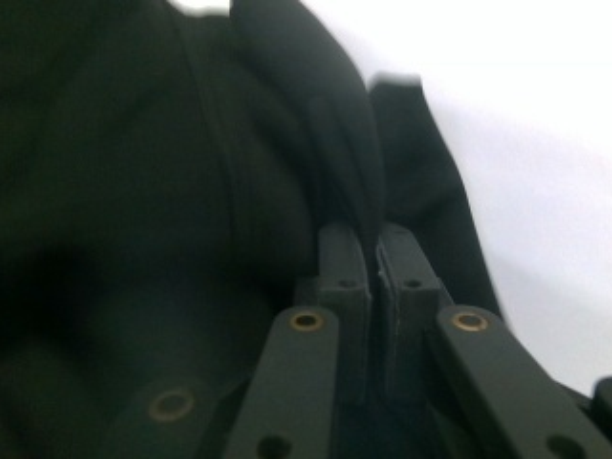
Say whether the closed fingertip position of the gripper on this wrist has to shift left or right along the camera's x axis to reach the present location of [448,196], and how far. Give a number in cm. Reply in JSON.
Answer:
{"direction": "right", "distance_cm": 3.1}

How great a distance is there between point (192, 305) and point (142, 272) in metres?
0.019

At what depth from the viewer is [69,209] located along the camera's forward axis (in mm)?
134

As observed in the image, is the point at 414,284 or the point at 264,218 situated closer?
the point at 414,284

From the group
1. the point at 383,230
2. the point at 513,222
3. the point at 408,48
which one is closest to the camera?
the point at 383,230

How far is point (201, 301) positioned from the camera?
13.1 centimetres

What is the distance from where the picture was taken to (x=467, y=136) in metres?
0.154

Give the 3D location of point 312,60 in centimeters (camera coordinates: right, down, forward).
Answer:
(0.2, -5.0, 12.3)

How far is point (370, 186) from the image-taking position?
10.8cm

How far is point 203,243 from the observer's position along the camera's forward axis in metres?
0.132

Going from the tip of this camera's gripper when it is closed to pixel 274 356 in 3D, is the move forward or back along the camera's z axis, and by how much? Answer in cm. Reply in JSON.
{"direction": "back", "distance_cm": 4.8}

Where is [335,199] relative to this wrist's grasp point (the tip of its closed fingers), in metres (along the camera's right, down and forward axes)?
(-0.006, -0.015, 0.005)

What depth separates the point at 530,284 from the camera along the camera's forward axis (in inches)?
4.98

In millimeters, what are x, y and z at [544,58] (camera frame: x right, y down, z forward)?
(100, -72, 169)

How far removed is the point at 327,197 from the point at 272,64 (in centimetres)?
4.7

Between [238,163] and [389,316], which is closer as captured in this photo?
[389,316]

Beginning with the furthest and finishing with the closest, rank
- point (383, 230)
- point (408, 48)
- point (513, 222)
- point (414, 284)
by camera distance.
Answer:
point (408, 48) → point (513, 222) → point (383, 230) → point (414, 284)

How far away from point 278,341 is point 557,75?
0.544 feet

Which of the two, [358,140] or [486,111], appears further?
[486,111]

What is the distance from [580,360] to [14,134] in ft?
0.677

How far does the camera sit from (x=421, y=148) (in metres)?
0.137

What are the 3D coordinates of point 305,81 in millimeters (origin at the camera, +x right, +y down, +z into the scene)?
(0, -43, 122)

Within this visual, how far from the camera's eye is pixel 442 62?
6.81 inches

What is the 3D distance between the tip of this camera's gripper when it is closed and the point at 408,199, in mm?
30

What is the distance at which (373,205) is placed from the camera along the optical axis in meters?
0.107

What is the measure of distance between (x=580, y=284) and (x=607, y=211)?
0.100 feet

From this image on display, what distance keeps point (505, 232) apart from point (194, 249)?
0.331ft
